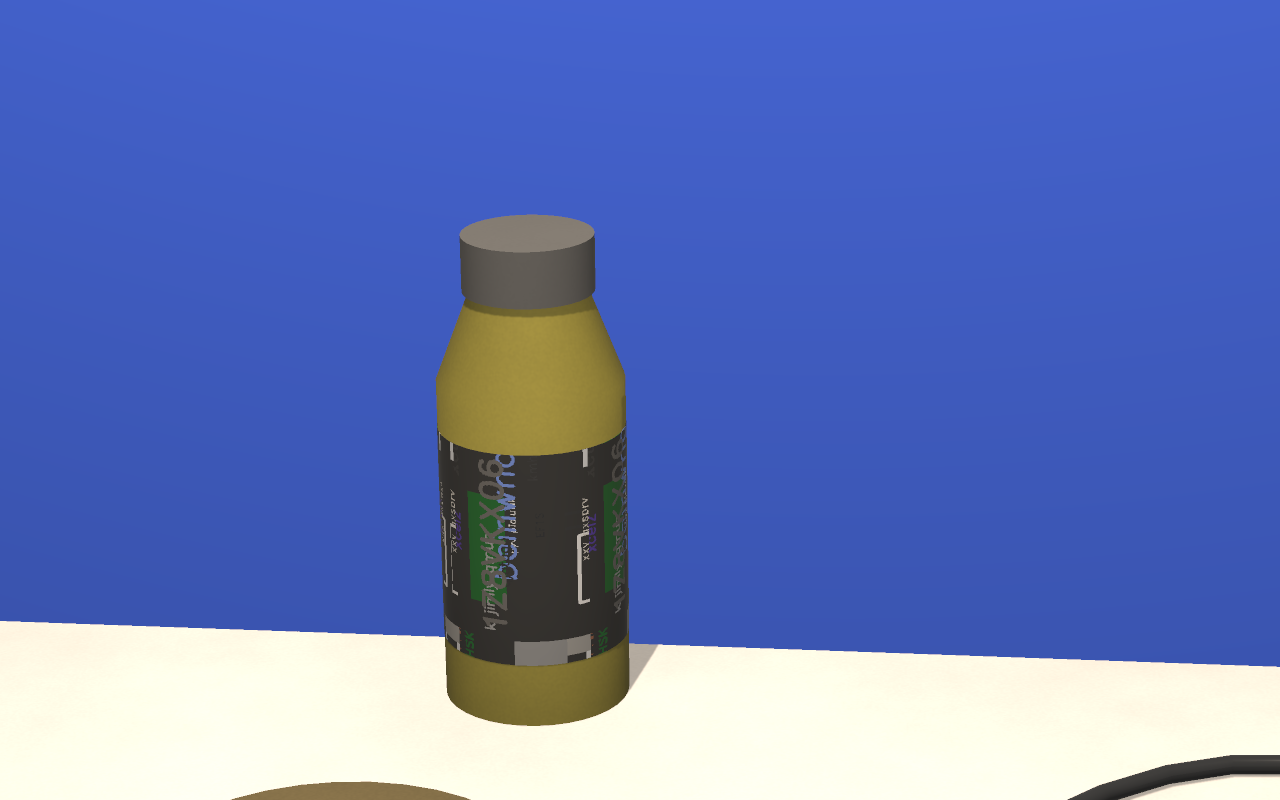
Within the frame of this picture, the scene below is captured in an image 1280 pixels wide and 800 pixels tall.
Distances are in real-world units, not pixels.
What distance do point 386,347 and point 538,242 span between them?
33.3cm

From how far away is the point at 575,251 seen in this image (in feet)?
2.140

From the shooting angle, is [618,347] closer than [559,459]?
No

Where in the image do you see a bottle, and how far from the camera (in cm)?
[533,481], 65.8 cm

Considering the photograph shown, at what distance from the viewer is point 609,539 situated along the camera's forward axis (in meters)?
0.672

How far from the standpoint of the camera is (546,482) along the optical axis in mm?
658

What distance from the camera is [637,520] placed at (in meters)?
0.992

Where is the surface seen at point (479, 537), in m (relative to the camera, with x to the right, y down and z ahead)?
(-0.036, 0.031, 0.666)

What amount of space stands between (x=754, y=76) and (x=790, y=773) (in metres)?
0.338

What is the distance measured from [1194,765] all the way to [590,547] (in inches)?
5.55

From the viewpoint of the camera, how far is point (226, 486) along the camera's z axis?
3.296ft

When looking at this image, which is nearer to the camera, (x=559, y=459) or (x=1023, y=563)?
(x=559, y=459)

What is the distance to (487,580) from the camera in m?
0.669

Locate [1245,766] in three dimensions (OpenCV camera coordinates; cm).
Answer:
(13.2, 8.0, 64.9)

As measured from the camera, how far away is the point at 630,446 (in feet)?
3.227

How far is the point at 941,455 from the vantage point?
972 mm

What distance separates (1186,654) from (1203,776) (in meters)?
0.344
